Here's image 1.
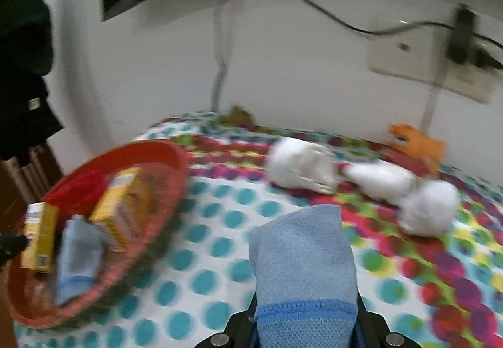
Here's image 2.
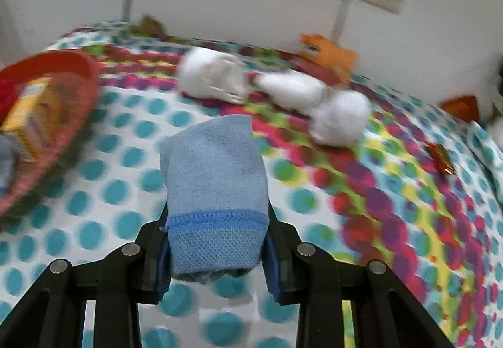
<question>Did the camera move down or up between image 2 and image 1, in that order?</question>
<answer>Up</answer>
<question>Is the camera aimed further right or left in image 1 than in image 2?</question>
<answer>Left</answer>
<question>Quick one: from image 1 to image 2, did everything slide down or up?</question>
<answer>Up</answer>
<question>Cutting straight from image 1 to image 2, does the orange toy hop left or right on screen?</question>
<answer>Left</answer>
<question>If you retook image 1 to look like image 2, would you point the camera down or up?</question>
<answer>Down</answer>
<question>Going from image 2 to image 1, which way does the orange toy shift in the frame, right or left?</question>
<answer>Right</answer>
